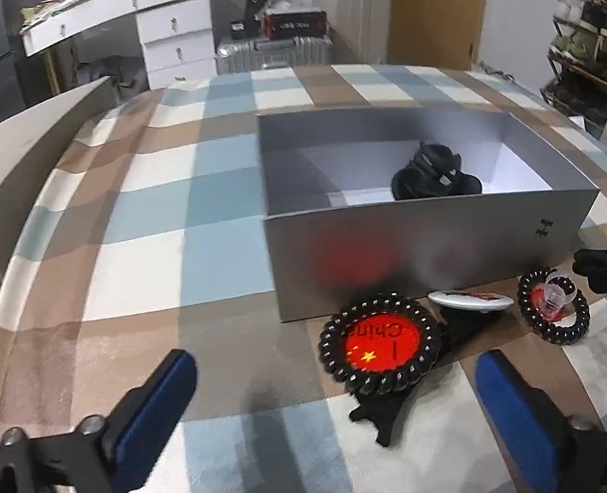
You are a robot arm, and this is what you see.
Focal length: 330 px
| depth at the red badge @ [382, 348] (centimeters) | 13 |
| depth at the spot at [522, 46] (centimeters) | 146 |
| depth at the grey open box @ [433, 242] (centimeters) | 14 |
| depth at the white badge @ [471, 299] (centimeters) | 13 |
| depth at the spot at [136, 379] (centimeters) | 14 |
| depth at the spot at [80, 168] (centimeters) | 29 |
